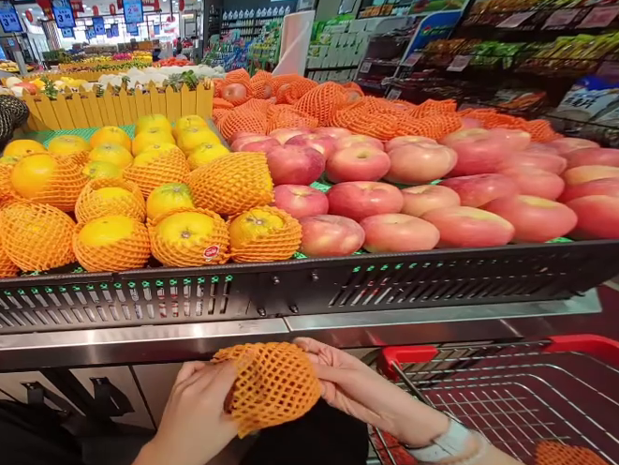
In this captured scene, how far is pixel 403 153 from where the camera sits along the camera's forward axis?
57.2 cm

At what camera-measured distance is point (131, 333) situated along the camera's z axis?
2.416 ft

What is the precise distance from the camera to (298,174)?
0.479 meters

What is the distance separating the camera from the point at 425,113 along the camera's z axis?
83.7 centimetres

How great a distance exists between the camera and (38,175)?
0.827 feet

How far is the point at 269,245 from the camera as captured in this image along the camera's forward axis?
0.323 meters

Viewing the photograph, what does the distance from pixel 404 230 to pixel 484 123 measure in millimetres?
555

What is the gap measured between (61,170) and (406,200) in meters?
0.471

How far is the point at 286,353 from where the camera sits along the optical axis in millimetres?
308

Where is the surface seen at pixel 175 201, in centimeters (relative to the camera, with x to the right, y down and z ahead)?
(-14.8, -5.3, 33.6)

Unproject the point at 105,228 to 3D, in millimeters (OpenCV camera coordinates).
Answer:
(-192, -8, 251)

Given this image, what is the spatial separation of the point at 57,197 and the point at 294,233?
282 millimetres

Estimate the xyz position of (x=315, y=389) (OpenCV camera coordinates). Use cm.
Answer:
(0.8, 20.2, 31.3)

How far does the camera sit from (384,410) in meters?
0.332

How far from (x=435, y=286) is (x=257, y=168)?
13.00 inches

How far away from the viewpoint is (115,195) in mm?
296

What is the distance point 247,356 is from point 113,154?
1.418 feet
